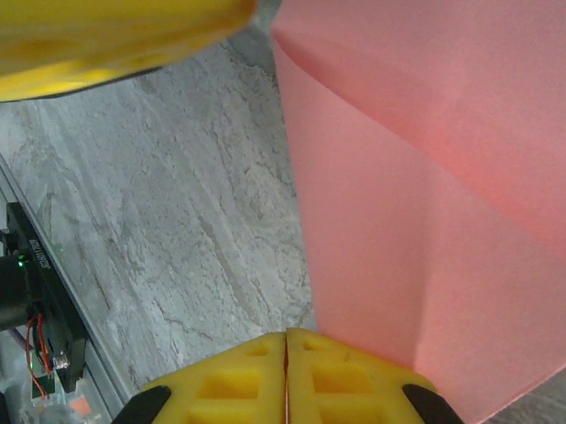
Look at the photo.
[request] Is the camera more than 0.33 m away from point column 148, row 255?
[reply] no
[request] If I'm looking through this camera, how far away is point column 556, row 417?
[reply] 0.066 m
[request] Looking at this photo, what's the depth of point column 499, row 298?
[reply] 0.069 m
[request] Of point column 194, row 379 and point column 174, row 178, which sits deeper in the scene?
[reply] point column 174, row 178
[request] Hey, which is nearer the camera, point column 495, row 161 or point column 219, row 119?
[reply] point column 495, row 161
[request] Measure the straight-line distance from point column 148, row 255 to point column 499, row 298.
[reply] 0.150 m
